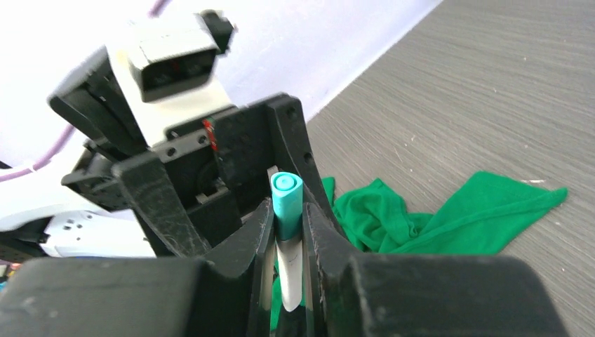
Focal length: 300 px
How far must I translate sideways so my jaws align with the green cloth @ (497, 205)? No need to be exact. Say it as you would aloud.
Two hundred sixty-four millimetres to the right.
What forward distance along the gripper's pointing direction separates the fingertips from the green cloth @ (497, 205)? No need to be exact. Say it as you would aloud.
One hundred thirty-two millimetres.
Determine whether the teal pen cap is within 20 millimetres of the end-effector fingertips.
No.
